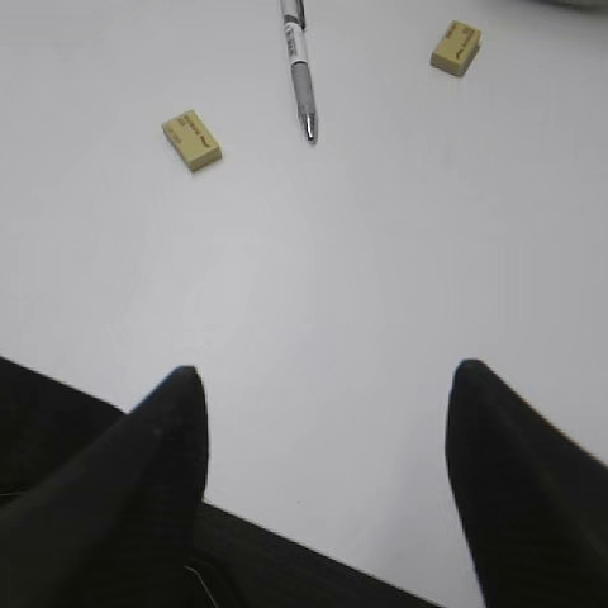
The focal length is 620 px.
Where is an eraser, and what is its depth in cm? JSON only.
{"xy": [188, 133], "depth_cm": 36.2}
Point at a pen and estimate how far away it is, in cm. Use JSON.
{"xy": [305, 120], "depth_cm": 37.6}
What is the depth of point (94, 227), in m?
0.35
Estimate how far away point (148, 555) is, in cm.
8.6
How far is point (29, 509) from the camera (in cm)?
7.3
